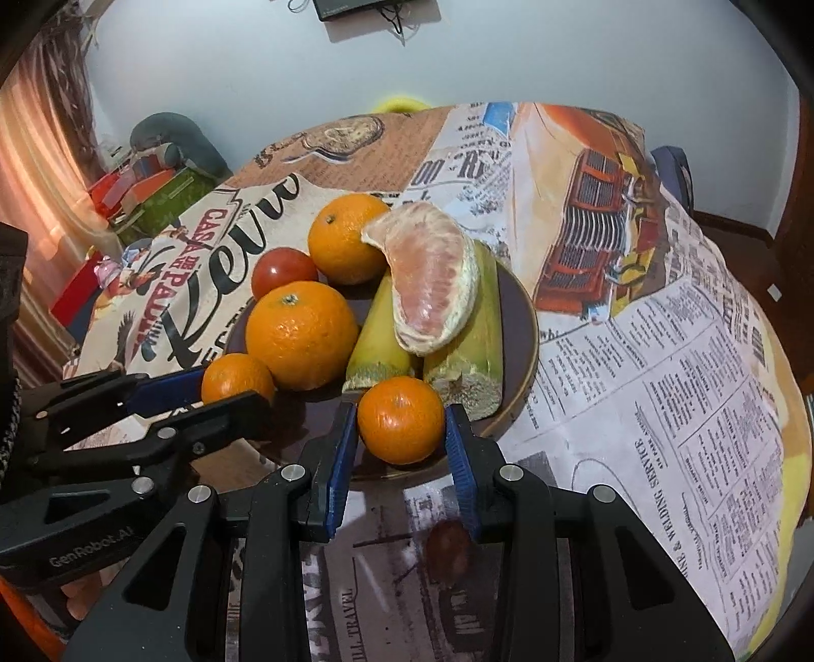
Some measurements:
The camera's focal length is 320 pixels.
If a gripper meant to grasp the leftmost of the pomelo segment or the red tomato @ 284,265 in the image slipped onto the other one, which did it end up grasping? the pomelo segment
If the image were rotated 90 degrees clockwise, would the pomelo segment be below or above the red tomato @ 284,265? below
